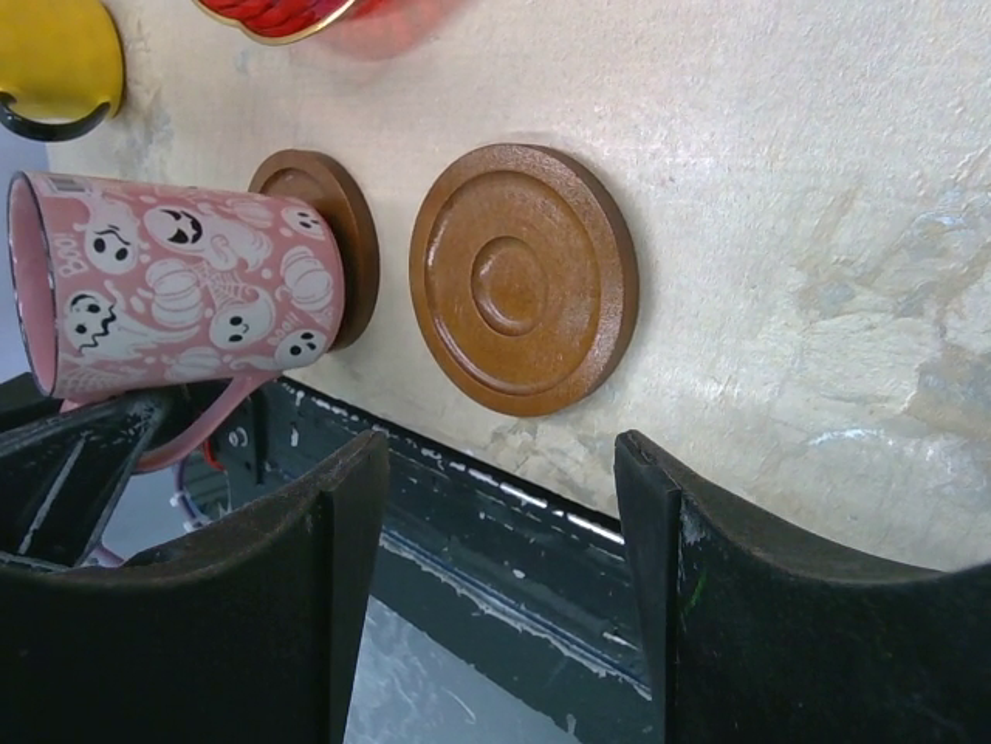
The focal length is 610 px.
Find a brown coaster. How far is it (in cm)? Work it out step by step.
Pixel: (524, 282)
Opposite edges: (524, 146), (524, 416)
Apparent size = 416 - 146 = 270 px
Real size ≈ 10.6 cm
Distance from the camera = focal length · real size / apparent size = 610 · 10.6 / 270 = 23.9 cm
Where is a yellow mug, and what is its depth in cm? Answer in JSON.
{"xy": [59, 45], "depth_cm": 38.9}
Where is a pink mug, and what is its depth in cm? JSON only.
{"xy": [149, 285], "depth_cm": 23.1}
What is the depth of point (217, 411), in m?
0.30
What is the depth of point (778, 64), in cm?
17.9
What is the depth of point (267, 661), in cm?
7.5
